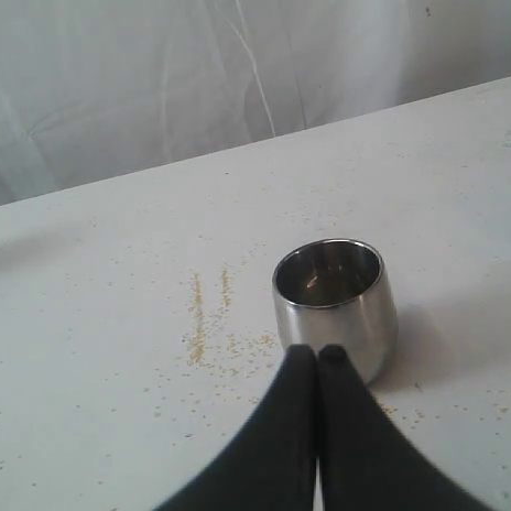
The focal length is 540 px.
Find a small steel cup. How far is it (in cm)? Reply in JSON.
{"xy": [316, 274], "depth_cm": 34.6}
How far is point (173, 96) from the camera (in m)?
0.75
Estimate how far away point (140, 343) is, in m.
0.41
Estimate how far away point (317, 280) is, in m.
0.35
